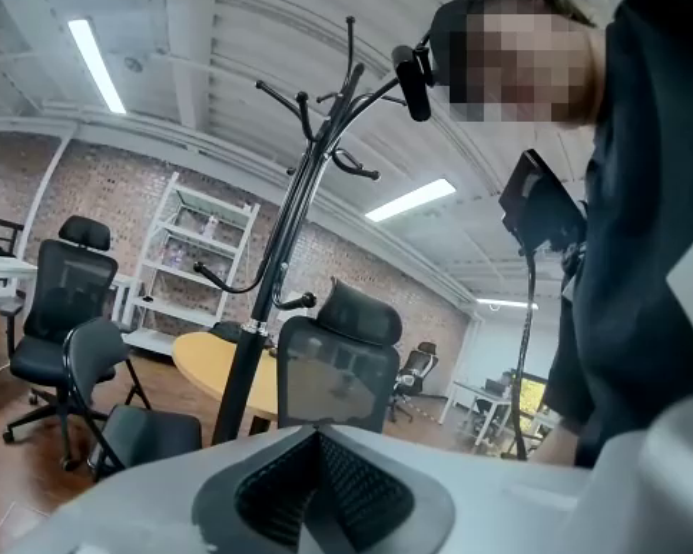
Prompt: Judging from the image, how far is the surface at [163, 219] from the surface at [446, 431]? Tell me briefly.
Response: Measured point to point, the surface at [163, 219] and the surface at [446, 431] are 191.5 inches apart.

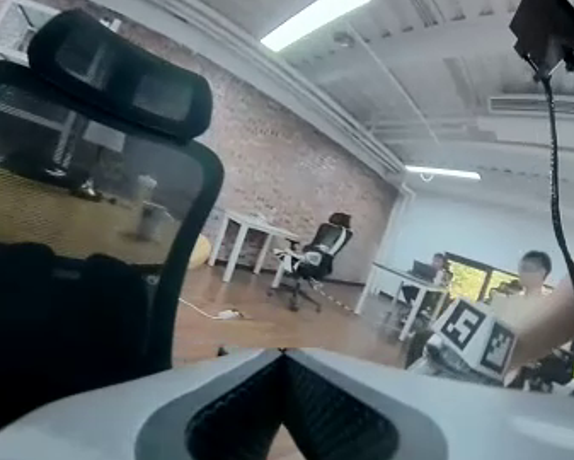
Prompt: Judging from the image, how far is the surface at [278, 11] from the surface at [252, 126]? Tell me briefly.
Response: Measured point to point, the surface at [278, 11] and the surface at [252, 126] are 54.5 inches apart.

